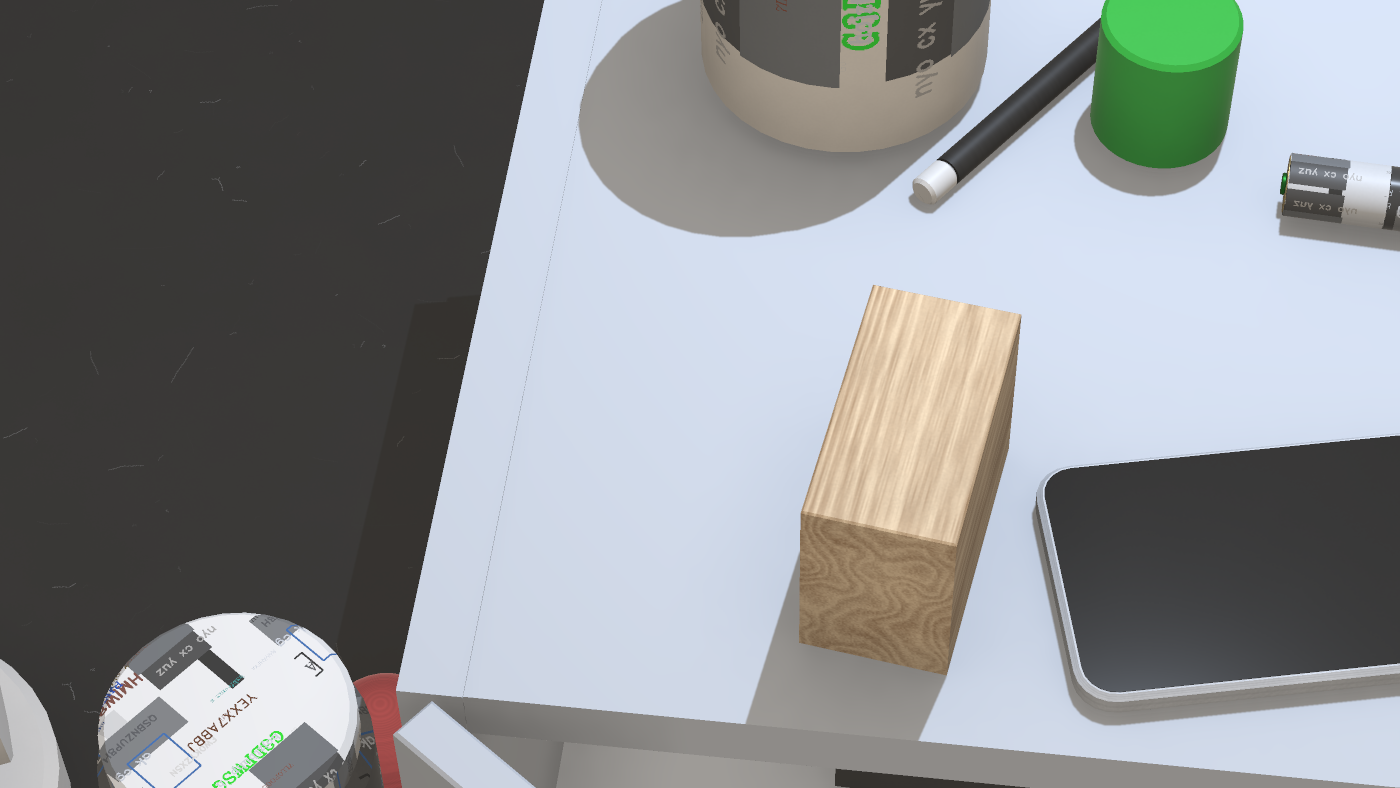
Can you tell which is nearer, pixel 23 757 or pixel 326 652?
pixel 326 652

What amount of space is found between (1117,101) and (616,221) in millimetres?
149

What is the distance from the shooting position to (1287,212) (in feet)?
3.048

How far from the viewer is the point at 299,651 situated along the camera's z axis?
0.931 m

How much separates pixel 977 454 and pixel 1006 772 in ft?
0.286

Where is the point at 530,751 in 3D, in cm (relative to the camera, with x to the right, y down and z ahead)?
(-5.1, 10.9, 98.3)

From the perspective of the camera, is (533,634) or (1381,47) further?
(1381,47)

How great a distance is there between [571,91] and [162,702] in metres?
0.218

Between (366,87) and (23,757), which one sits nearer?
(23,757)

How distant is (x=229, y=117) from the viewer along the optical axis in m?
1.260

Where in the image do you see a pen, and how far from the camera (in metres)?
(1008,118), 0.951 metres

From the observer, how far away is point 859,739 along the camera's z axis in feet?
2.737

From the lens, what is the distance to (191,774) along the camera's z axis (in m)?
0.907

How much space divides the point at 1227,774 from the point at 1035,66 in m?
0.249

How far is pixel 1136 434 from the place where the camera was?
2.920ft

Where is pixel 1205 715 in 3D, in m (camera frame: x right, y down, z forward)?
(0.130, 0.083, 0.834)

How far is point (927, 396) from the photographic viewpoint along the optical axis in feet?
2.705

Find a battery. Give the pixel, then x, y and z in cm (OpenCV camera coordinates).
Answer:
(1341, 191), at (18.3, -5.8, 92.2)

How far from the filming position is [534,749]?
0.991m
